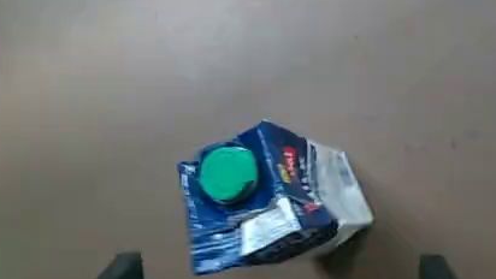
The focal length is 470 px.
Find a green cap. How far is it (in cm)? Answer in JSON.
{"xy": [224, 173], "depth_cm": 26.9}
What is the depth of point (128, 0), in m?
0.567
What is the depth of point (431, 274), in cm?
12.4
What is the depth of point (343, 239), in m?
0.392
